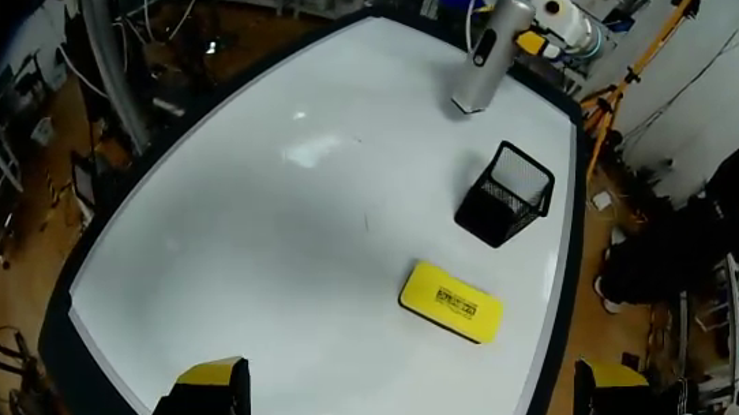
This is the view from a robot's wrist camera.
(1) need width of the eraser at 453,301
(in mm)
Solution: 54 millimeters
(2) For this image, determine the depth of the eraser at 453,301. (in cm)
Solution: 29.3 centimeters
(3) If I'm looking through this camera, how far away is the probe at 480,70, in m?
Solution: 0.322 meters
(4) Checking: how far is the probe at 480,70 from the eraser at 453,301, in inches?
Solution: 11.4 inches
